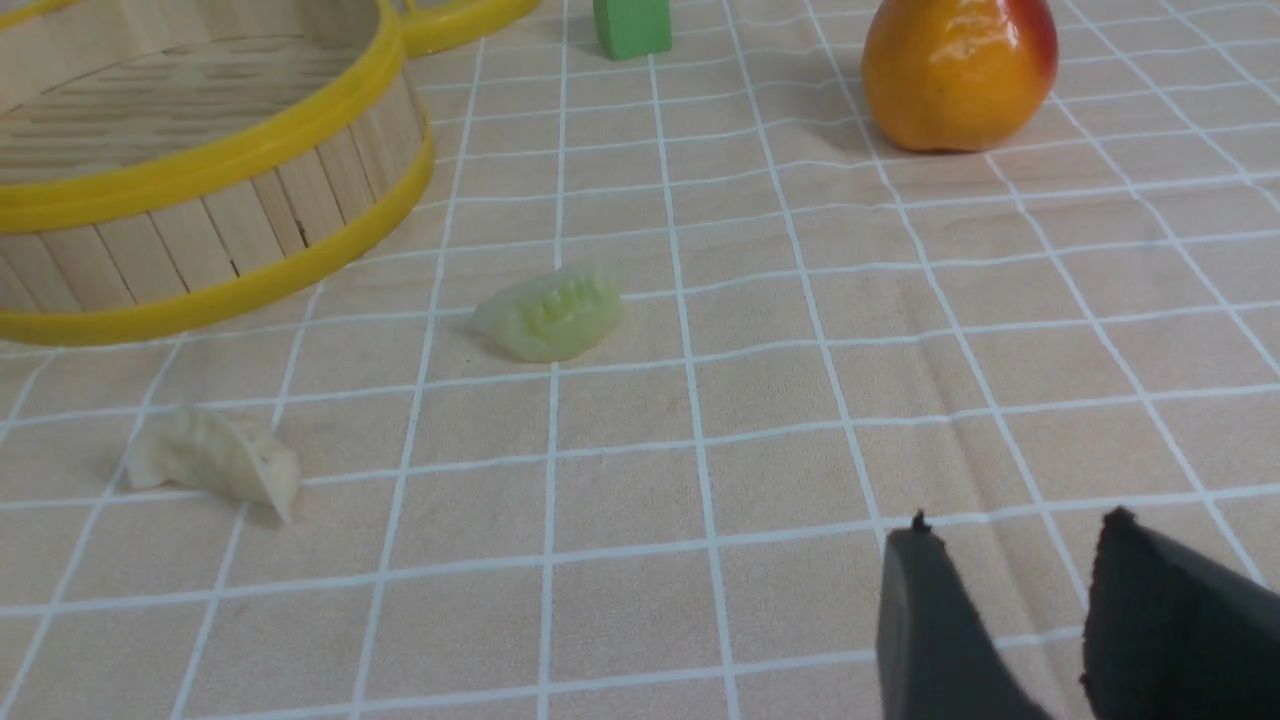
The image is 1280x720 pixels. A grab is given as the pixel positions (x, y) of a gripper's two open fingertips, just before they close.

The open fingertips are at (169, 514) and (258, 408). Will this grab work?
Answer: Yes

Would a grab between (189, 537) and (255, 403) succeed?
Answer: Yes

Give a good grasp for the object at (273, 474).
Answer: [[176, 512], [253, 412]]

